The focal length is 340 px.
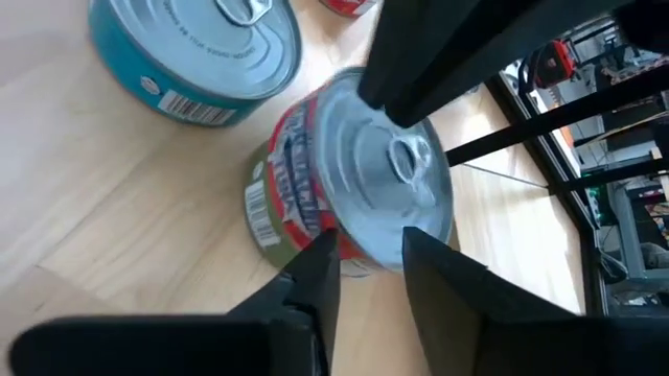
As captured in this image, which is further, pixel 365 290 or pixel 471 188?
pixel 471 188

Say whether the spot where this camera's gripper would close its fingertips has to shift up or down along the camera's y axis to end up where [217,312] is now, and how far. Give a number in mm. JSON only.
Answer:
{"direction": "down", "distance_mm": 33}

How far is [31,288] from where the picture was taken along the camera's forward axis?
0.105 meters

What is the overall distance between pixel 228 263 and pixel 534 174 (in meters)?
0.470

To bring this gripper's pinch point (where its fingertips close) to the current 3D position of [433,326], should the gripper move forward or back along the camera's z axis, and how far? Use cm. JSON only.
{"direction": "back", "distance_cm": 3.0}

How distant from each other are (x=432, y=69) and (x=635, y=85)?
0.130 meters

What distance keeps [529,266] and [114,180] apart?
11.03 inches

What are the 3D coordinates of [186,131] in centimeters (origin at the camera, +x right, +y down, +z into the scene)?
(-6.5, -2.6, 15.2)

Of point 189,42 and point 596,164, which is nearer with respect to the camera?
point 189,42

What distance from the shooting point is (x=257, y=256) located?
15.9 cm

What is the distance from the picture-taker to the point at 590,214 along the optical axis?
0.548 metres

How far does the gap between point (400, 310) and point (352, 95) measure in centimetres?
14.6

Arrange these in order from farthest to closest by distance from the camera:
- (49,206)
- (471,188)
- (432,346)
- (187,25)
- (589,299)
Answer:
(589,299)
(471,188)
(187,25)
(49,206)
(432,346)

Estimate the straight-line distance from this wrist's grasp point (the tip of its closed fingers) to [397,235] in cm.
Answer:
2.4

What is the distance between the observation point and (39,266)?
4.21 inches

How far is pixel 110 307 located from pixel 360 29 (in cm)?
25.1

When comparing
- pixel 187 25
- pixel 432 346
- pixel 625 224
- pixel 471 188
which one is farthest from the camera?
pixel 625 224

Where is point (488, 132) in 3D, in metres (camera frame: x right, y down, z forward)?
(0.187, -0.066, 0.402)

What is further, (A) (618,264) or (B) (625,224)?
(B) (625,224)

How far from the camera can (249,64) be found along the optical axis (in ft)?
0.487

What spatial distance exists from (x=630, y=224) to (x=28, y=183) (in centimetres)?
353.9

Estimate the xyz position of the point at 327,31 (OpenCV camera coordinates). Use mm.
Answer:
(-3, -112, 244)

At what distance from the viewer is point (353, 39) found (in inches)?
10.38

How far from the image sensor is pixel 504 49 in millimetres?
79

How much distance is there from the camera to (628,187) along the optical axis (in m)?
3.029

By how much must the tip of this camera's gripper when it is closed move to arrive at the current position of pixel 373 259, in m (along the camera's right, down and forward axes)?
(0.004, 0.006, 0.008)

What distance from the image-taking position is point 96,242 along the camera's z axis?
0.390ft
